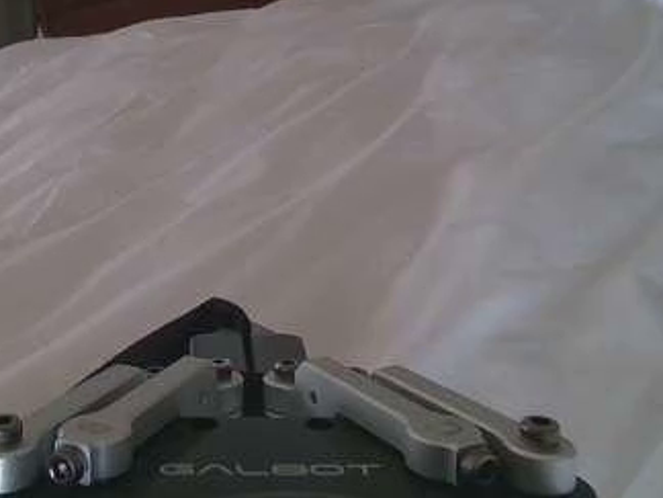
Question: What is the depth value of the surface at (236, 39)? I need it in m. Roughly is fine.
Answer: Approx. 1.20 metres.

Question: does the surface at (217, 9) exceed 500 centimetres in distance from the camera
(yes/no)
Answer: No.

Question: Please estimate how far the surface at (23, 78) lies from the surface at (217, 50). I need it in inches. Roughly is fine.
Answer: Approx. 13 inches.

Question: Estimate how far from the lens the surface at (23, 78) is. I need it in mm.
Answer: Approx. 1224 millimetres.

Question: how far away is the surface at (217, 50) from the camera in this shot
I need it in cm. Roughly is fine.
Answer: Approx. 117 centimetres.

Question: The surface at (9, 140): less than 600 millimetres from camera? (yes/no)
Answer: No.

